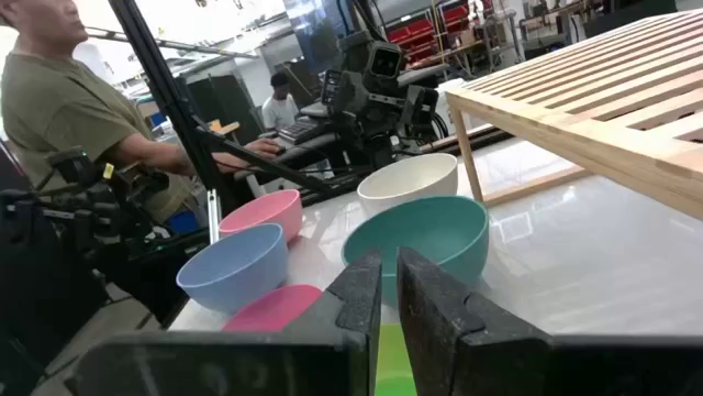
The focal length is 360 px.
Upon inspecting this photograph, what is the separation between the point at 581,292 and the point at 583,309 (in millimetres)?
23

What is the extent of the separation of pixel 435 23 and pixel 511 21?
86.1 cm

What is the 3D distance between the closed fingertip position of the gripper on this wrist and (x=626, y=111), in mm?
159

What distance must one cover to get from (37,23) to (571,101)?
1249mm

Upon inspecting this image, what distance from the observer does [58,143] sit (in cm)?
89.2

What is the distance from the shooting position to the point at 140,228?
2.932ft

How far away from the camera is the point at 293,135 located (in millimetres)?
1410

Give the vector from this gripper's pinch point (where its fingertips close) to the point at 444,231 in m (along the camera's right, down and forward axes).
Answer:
(0.101, 0.022, 0.341)

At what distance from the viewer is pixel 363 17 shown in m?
1.416

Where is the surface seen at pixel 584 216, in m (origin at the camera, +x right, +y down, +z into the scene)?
(0.274, 0.020, 0.421)

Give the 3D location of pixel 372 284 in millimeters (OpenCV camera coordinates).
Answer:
(4, 19, 78)

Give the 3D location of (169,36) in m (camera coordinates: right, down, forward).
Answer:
(-2.187, -1.905, 4.131)

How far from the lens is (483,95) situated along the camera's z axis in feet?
1.138

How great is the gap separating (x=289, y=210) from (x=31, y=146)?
0.764 meters

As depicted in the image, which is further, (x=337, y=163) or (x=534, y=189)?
(x=337, y=163)

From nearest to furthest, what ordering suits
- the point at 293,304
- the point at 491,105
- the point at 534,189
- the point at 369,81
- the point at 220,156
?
the point at 491,105, the point at 293,304, the point at 534,189, the point at 369,81, the point at 220,156

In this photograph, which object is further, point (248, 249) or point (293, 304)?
point (248, 249)

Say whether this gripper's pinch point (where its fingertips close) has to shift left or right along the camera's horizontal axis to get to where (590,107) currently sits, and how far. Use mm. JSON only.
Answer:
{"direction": "right", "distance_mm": 127}

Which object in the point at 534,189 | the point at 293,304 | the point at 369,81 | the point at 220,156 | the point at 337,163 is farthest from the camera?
the point at 337,163

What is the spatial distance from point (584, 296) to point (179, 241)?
0.866m

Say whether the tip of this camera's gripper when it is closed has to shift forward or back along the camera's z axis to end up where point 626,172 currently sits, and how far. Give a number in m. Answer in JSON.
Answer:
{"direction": "forward", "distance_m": 0.039}

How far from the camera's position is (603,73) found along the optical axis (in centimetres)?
25.8

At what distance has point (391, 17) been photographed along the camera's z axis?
13.539 ft

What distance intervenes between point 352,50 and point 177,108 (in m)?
0.395

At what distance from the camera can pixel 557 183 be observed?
51.5cm

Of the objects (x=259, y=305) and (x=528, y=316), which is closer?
(x=528, y=316)

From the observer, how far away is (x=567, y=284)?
32.9cm
